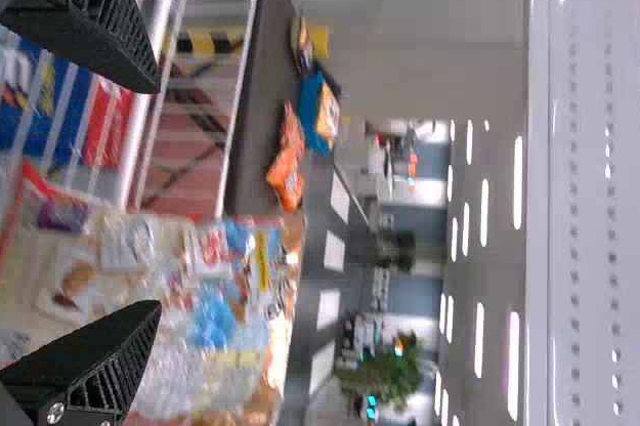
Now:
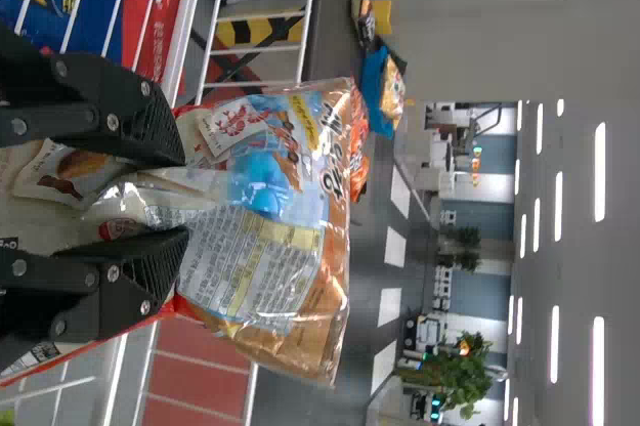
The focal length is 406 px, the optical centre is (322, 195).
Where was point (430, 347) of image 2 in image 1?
[367, 347]
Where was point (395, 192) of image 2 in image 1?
[335, 197]
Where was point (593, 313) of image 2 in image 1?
[510, 310]
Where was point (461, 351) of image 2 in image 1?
[396, 350]
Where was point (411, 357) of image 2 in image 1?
[348, 357]
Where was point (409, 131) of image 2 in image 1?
[349, 138]
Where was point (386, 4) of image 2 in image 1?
[323, 33]
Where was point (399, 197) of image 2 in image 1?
[339, 202]
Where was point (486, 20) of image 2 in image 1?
[413, 53]
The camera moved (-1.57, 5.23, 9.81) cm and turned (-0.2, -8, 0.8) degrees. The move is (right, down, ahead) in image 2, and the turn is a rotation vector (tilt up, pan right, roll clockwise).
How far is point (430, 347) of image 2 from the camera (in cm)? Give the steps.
In image 1: (367, 347)
Lens distortion: small
With the camera's turn undone = (367, 347) rotated by (0.2, 8, -0.8) degrees = (428, 348)
Shift in x = 428 − 430 = -2 px, too small to triangulate
Depth by eye ≈ 712.1 cm
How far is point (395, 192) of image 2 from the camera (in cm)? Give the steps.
In image 1: (335, 197)
Lens distortion: small
With the camera's turn undone = (335, 197) rotated by (0.2, 8, -0.8) degrees = (392, 195)
Shift in x = 392 − 395 = -3 px, too small to triangulate
Depth by eye ≈ 591.8 cm
